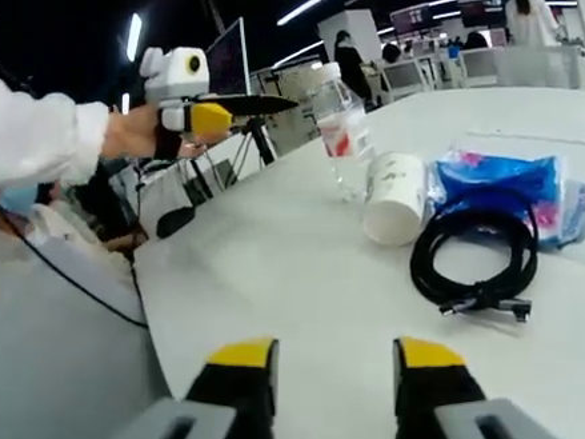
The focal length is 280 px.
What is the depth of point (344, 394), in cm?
14.7
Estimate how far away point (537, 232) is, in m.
0.17
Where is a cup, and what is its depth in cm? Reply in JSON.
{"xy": [395, 198], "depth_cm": 23.2}
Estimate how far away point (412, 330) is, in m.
0.17
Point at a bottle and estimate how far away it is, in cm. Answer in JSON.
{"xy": [341, 134], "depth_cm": 31.7}
